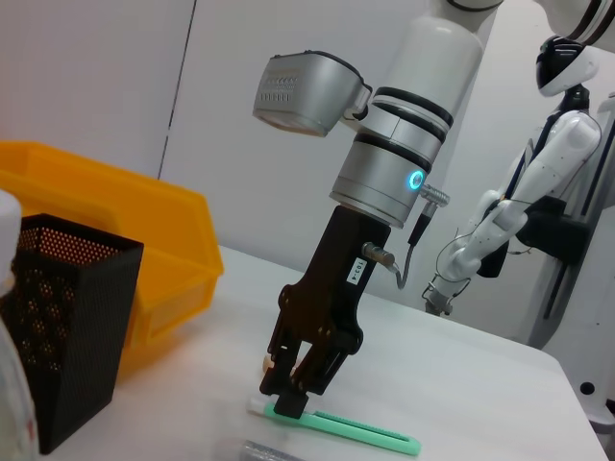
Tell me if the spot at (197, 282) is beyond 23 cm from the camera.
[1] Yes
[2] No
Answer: 1
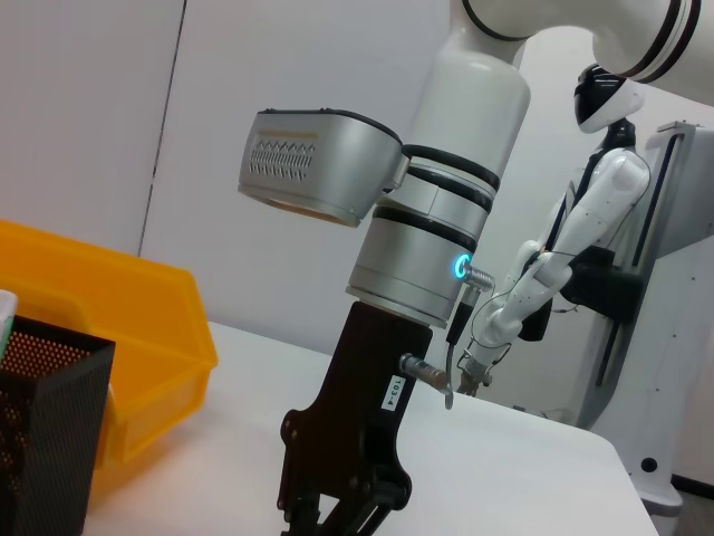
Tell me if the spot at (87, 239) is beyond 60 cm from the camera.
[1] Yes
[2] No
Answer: 1
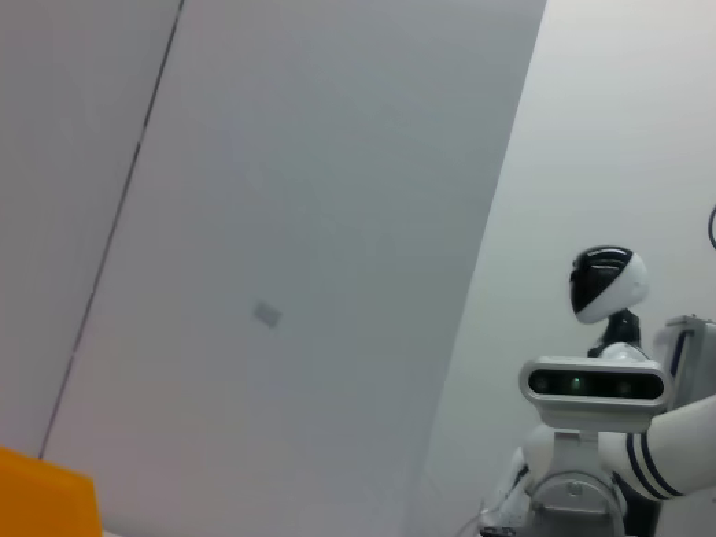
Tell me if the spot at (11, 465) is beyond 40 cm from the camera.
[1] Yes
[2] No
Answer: 1
